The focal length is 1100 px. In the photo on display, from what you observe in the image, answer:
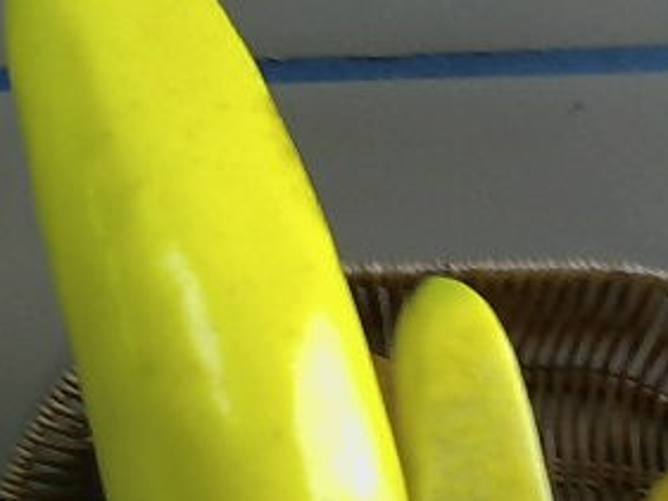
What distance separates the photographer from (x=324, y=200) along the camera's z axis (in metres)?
0.418

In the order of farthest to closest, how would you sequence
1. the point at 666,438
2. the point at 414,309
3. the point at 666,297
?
the point at 666,438, the point at 666,297, the point at 414,309

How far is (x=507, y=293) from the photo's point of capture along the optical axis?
0.370 m

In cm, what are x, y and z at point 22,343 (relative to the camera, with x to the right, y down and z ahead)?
(-12.1, 3.6, 41.8)

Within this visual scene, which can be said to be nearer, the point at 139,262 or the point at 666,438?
the point at 139,262

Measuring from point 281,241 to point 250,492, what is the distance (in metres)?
0.030

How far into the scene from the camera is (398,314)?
0.369 meters

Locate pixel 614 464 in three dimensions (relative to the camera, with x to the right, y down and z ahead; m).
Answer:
(0.095, 0.073, 0.394)

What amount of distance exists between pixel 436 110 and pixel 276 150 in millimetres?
283

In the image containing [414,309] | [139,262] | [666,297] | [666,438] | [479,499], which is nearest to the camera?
[139,262]

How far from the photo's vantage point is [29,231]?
0.423m

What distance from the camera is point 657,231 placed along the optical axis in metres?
0.410

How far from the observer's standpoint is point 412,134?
0.419m

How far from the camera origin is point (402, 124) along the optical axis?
1.376 ft

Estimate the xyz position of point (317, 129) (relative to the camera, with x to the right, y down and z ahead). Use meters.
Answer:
(-0.007, -0.046, 0.421)

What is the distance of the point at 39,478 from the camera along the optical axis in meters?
0.372

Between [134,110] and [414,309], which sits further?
[414,309]

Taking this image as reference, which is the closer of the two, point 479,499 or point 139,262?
point 139,262

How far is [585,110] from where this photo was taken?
1.365 feet

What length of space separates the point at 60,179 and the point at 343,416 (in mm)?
47

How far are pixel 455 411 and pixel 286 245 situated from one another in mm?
192

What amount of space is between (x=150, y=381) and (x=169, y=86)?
39 mm
